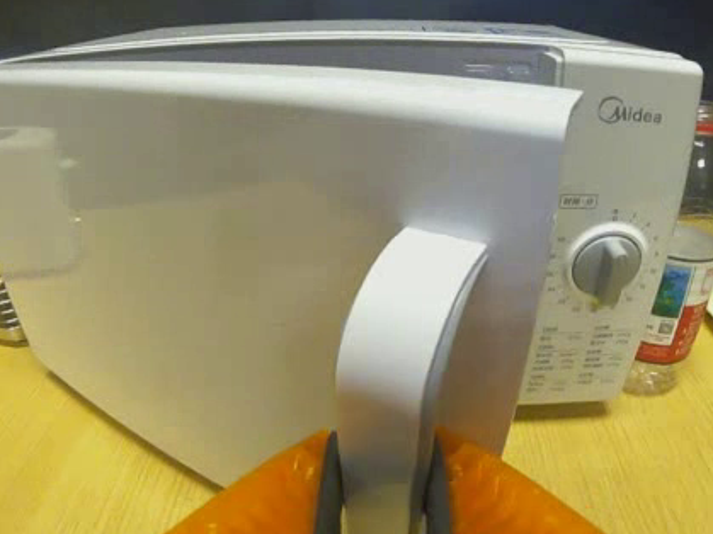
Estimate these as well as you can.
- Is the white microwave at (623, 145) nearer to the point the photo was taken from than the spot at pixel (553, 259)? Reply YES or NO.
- YES
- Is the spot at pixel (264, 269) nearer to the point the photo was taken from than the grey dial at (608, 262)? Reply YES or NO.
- YES
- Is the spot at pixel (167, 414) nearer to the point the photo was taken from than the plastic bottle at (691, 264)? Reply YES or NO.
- YES
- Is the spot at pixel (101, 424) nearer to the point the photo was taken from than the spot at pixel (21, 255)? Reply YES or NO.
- NO
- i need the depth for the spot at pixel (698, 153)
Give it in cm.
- About 26.0 centimetres
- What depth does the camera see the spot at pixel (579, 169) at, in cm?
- About 23.1 centimetres
